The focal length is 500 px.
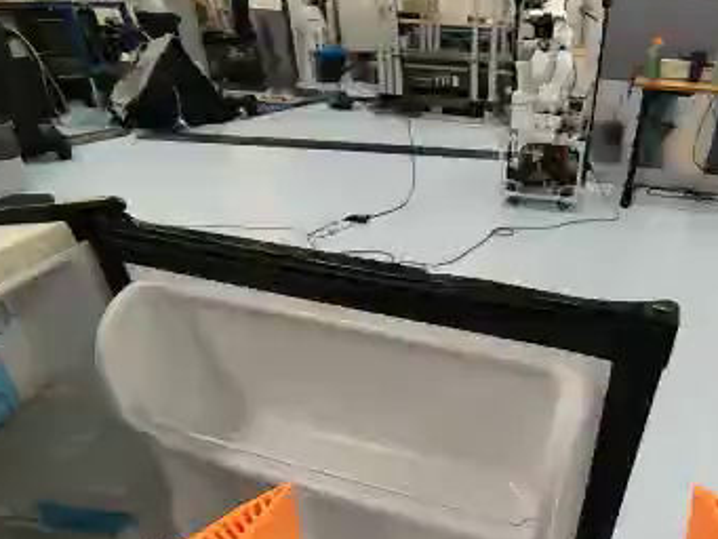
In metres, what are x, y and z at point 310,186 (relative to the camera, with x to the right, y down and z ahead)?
(-0.290, -0.534, 3.837)

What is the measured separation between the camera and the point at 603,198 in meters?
3.366

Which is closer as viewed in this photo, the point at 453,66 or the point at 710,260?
the point at 710,260

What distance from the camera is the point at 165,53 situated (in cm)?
552.5

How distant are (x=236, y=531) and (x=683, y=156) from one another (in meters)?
4.075

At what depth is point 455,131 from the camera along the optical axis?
5550mm

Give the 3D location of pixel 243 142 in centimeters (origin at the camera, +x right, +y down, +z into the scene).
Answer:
(-94.6, -106.3, 522.3)

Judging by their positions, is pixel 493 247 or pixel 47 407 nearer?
pixel 47 407

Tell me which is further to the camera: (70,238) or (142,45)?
(142,45)

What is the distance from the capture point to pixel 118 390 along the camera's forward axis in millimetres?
462

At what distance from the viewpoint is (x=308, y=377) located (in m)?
0.447

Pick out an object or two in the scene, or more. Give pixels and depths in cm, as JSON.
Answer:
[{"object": "shelved liner", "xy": [342, 386], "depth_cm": 43.3}]

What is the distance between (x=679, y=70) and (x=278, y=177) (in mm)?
2798

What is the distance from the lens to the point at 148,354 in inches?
18.62

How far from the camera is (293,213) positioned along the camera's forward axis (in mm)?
3335

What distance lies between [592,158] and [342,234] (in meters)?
2.034

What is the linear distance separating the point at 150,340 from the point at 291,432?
13.6 centimetres

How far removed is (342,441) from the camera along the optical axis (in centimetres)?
45.4
